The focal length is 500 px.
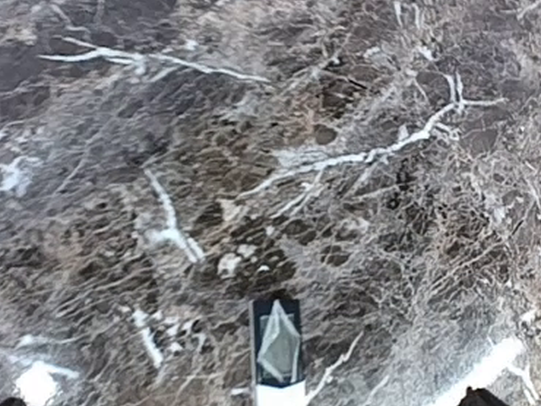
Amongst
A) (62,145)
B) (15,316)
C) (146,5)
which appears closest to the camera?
(15,316)

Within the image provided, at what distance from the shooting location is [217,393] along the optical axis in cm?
30.3

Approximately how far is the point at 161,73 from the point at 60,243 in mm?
139

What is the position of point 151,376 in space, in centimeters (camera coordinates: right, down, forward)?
(-7.4, 11.1, 30.1)

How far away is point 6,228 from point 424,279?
288 mm

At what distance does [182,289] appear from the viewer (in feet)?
1.033

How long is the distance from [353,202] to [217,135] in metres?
0.104

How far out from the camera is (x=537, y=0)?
0.405 metres

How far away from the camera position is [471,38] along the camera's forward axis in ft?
1.259

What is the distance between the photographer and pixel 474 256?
0.342 m

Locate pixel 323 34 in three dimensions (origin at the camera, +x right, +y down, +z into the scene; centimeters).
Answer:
(4.2, -12.8, 36.6)

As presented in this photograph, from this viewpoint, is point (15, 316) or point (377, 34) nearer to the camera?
point (15, 316)

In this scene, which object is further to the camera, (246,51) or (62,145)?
(246,51)

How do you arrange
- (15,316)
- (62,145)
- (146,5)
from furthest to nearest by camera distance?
(146,5) → (62,145) → (15,316)

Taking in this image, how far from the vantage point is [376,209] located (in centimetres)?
34.2

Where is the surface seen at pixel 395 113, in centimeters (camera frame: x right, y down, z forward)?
(9.3, -6.5, 35.9)

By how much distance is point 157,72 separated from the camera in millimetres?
344

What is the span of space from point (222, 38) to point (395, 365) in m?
0.262

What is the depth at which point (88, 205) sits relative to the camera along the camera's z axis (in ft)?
1.046

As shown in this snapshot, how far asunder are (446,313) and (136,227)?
219 millimetres

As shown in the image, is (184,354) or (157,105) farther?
(157,105)

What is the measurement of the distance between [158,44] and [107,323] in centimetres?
20.1

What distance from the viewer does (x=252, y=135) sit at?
1.123 feet
